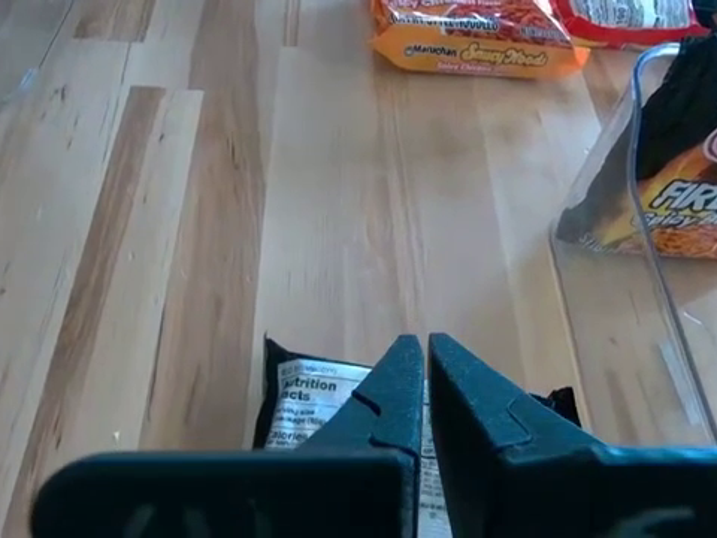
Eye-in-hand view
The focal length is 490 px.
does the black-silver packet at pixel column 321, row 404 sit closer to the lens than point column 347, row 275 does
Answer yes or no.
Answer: Yes.
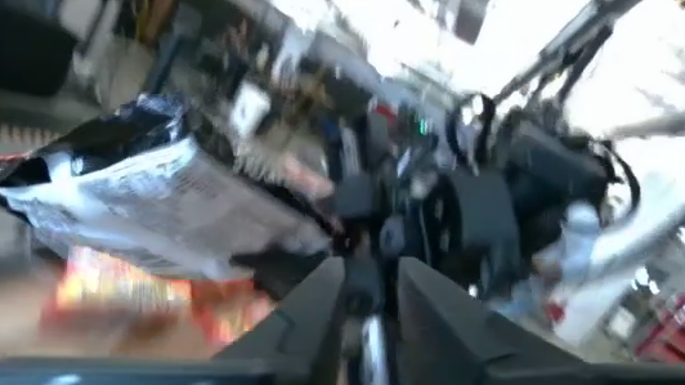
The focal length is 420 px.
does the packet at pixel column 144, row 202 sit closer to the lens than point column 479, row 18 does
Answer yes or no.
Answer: Yes.
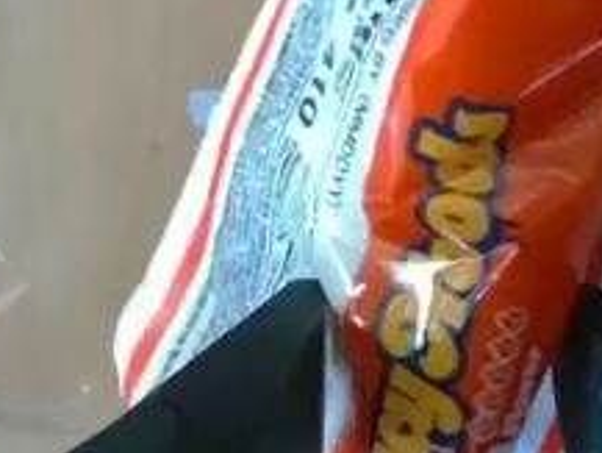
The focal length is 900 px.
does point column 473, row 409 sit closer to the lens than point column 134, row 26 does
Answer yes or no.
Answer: Yes.
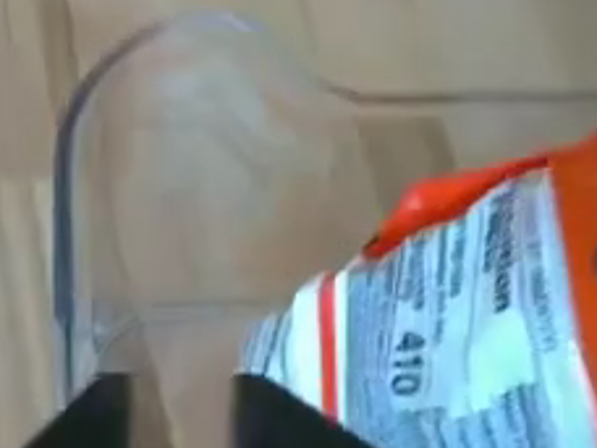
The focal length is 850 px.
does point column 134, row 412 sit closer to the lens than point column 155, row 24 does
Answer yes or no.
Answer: Yes.
